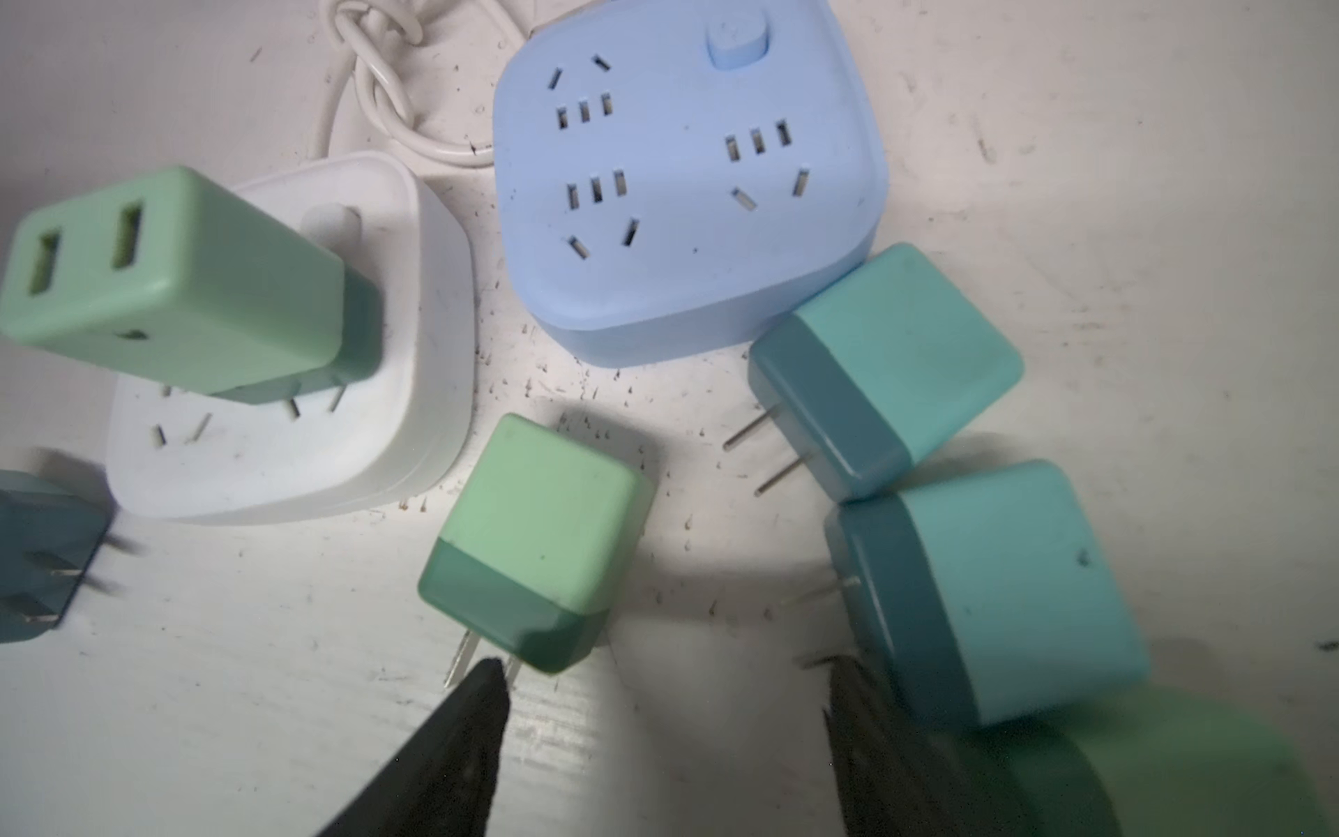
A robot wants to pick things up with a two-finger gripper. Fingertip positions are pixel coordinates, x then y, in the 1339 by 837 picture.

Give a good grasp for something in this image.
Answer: [[437, 655], [681, 414]]

